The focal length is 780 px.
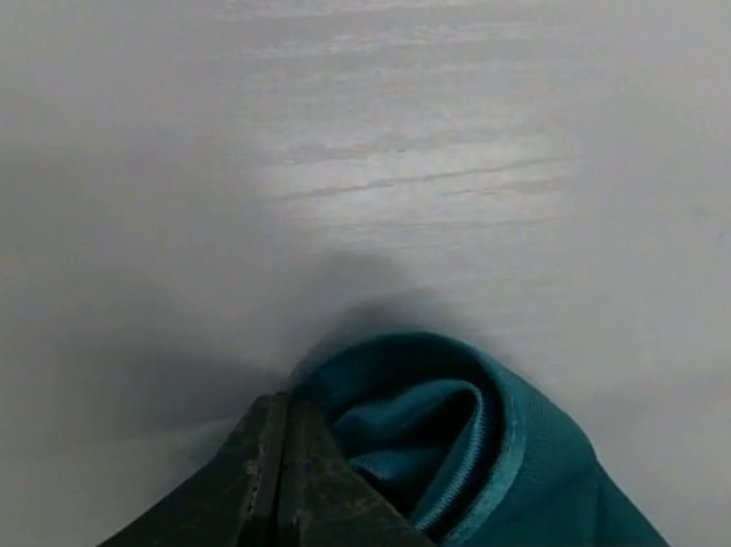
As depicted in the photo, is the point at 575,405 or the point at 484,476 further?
the point at 575,405

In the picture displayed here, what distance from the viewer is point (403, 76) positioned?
130 millimetres

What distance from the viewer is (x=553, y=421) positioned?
16.8 cm

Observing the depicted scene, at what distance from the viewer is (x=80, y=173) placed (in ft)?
0.38

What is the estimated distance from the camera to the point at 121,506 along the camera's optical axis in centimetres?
14.9

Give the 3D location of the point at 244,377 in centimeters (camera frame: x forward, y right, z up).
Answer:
(14.6, -2.3, -2.0)

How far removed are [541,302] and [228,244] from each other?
0.07 meters

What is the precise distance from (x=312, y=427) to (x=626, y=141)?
8.3 centimetres

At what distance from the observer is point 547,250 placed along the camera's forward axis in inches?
6.24

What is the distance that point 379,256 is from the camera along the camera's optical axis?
14.4cm

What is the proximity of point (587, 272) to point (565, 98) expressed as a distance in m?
0.04

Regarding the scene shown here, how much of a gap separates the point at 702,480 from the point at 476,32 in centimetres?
15.2

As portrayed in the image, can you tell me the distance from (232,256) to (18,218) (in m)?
0.04

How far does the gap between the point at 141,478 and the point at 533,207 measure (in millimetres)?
93

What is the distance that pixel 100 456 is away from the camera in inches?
5.58

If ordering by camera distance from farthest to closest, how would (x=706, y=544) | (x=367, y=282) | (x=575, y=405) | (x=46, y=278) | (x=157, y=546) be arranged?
(x=706, y=544), (x=575, y=405), (x=367, y=282), (x=46, y=278), (x=157, y=546)

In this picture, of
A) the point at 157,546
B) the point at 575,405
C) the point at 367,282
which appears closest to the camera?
the point at 157,546

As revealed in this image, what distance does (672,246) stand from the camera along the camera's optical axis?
171mm

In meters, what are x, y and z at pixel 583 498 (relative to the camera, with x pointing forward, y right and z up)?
(0.181, 0.051, -0.053)

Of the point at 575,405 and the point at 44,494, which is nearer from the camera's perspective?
the point at 44,494

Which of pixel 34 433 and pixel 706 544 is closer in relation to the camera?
pixel 34 433

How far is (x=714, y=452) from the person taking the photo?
214mm

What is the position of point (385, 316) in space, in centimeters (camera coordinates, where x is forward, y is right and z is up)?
(15.1, 0.4, -0.8)
